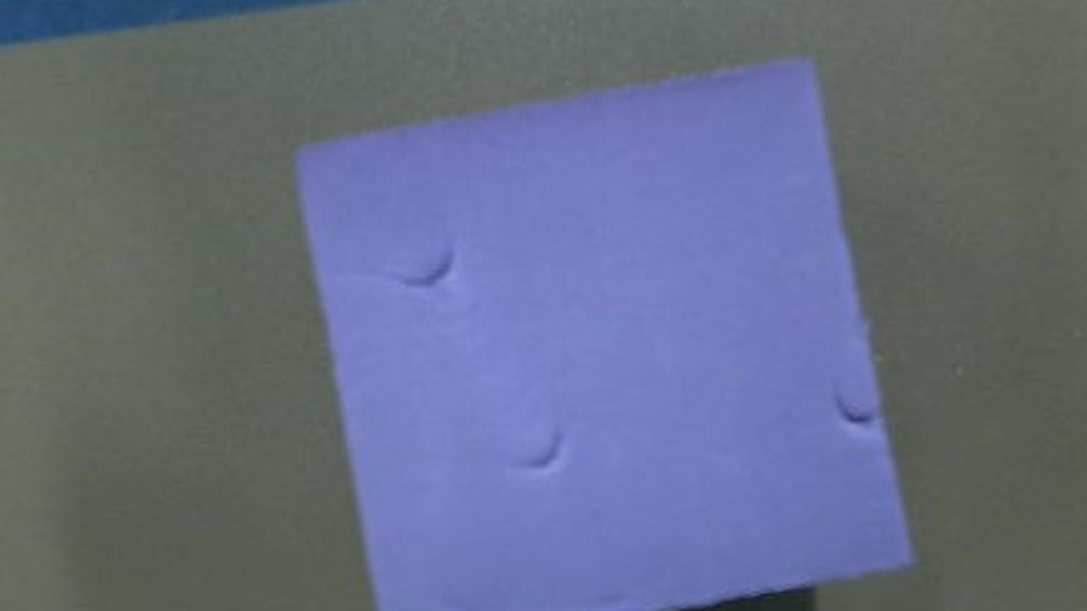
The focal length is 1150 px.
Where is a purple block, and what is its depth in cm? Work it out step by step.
Location: (604, 372)
Opposite edges: (342, 405), (859, 309)
Apparent size = sqrt((859 - 342)^2 + (405 - 309)^2) = 526 px
True size ≈ 6.0 cm
Distance = focal length * true size / apparent size = 1150 * 6.0 / 526 = 13.1 cm
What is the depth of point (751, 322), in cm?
13.2
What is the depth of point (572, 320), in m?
0.132
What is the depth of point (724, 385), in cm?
13.2
